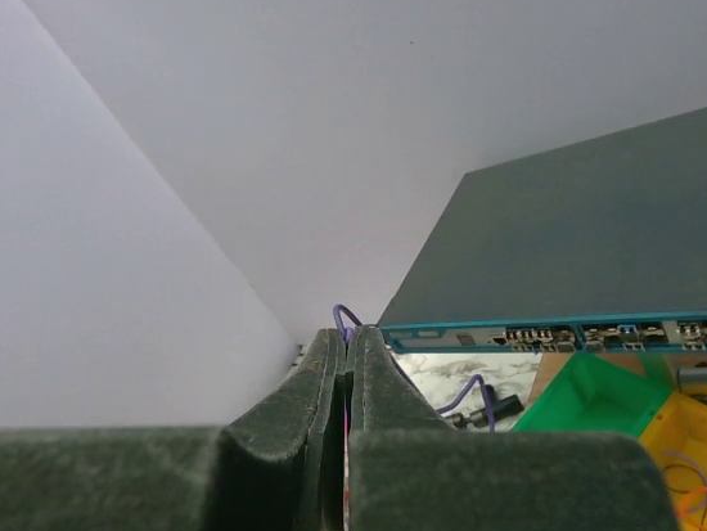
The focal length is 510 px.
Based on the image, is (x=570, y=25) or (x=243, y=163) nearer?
(x=570, y=25)

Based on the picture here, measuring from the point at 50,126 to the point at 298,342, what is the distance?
650 millimetres

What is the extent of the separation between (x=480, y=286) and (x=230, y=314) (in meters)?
0.689

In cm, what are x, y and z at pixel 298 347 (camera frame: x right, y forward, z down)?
(-12.8, 119.3, 19.4)

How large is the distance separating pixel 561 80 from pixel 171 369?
789mm

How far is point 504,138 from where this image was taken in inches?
26.05

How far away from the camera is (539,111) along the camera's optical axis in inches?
24.39

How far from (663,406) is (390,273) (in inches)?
19.67

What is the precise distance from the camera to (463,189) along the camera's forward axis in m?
0.665

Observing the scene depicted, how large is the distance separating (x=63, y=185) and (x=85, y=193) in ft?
0.115

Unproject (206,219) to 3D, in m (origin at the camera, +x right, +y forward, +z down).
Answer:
(-0.296, 1.029, -0.093)

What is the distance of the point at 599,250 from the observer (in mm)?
432

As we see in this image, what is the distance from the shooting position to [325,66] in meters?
0.700

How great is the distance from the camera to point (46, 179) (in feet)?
2.692

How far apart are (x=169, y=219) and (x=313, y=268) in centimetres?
29.1

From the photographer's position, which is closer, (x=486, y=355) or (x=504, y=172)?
(x=504, y=172)

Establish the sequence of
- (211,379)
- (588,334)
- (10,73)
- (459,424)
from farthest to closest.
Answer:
(211,379) → (10,73) → (459,424) → (588,334)

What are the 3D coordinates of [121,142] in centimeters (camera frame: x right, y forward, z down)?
(-42.2, 93.2, -22.4)

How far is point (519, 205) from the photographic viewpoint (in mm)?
559

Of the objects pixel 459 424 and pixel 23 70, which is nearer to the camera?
pixel 459 424

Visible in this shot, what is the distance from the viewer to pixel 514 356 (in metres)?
0.805

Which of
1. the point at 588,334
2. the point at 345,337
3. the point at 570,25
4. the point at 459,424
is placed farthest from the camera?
the point at 459,424

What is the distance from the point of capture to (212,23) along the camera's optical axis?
73.0 centimetres
